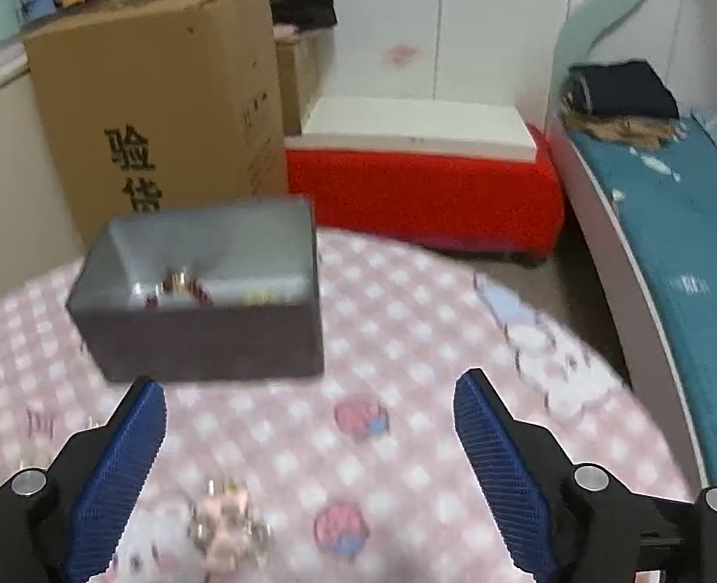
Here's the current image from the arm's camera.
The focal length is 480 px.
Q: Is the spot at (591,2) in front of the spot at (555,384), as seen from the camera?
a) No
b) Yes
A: a)
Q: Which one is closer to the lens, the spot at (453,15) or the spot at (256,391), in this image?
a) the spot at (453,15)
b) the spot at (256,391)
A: b)
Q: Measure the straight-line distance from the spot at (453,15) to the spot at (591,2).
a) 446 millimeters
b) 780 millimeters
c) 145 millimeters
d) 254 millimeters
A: a)
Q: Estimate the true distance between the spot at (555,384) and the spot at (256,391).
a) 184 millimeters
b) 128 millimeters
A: a)
